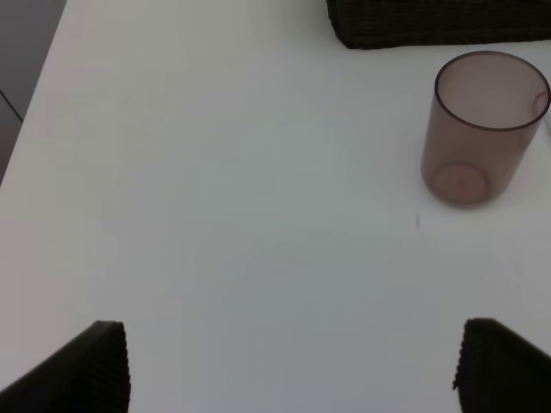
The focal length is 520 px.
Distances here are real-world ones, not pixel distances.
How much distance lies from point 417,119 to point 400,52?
0.265 ft

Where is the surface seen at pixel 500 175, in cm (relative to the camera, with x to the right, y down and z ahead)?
(15.2, -2.0, 35.6)

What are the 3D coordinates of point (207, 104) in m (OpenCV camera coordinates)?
(-0.061, -0.089, 0.468)

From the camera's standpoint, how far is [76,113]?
474 millimetres

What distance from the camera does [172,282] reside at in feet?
1.237

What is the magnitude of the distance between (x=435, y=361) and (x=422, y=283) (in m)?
0.054

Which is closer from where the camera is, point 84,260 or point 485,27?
point 84,260

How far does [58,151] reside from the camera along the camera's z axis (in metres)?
0.451

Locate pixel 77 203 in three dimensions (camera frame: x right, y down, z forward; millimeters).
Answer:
(-158, -1, 420)

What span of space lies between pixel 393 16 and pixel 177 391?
35.2 cm

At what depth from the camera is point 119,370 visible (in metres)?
0.108

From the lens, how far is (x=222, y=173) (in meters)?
0.426

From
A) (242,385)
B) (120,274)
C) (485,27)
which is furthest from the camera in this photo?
(485,27)

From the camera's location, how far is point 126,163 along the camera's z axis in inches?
17.27

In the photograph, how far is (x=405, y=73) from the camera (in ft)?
1.546

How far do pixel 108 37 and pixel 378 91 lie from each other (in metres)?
0.273

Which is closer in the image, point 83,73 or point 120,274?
point 120,274

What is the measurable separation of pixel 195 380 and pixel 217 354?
2.1 centimetres

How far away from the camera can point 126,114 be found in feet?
1.538

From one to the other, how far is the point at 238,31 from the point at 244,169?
0.554 feet

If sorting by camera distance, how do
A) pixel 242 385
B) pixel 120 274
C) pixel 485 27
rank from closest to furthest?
1. pixel 242 385
2. pixel 120 274
3. pixel 485 27

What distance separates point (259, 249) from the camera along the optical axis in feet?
1.268
